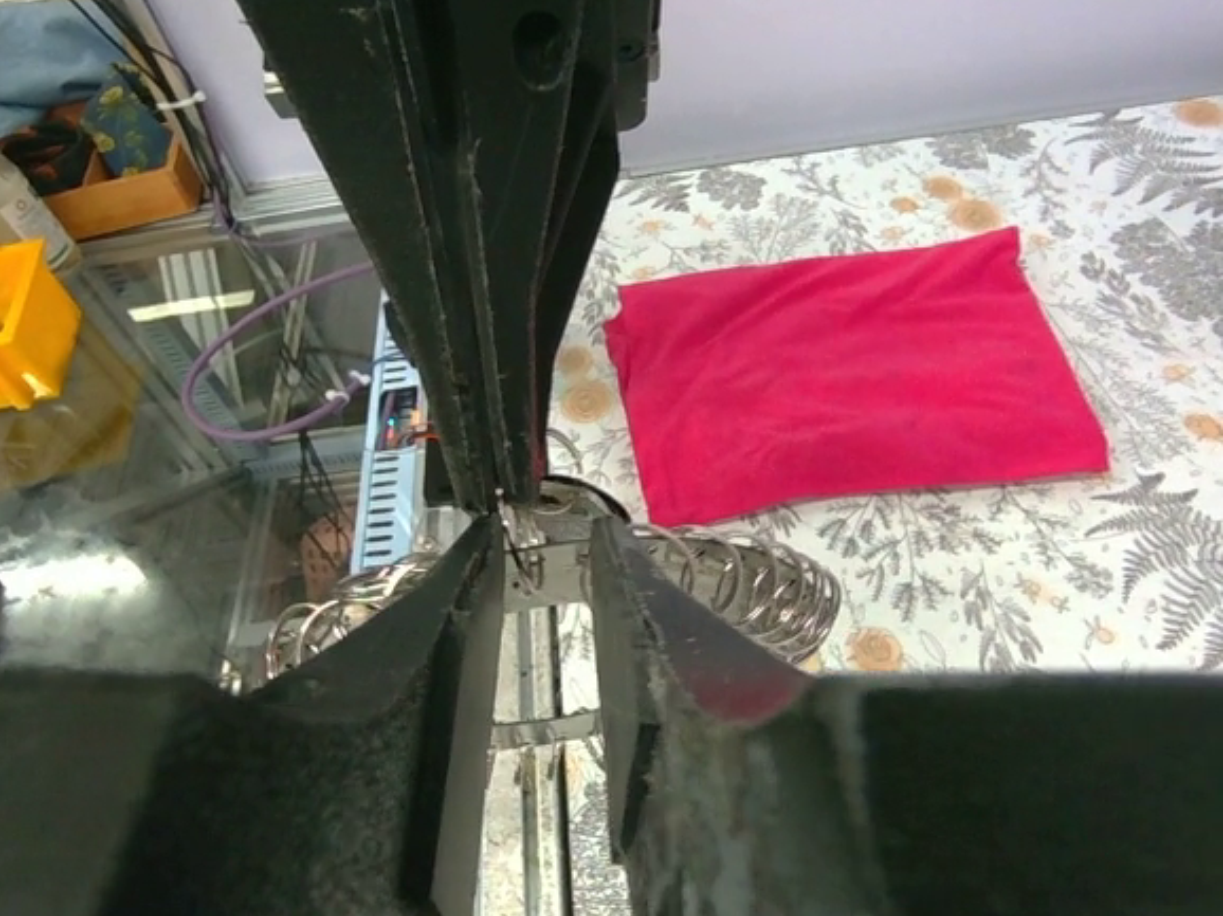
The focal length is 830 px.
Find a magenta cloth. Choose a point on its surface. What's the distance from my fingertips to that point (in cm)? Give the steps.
Where the fingertips would meet: at (549, 529), depth ≈ 14.9 cm
Magenta cloth: at (853, 364), depth ≈ 57.0 cm
Ahead = object depth − fingertip depth = 57.0 − 14.9 = 42.1 cm
Right of the fingertips ≈ 20.8 cm
Down from the fingertips ≈ -6.1 cm
Total distance = √(ahead² + right² + down²) = √(42.1² + 20.8² + (-6.1)²) = 47.4 cm
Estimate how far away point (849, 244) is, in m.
0.662
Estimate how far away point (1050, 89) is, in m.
0.781
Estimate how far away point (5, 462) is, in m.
0.649
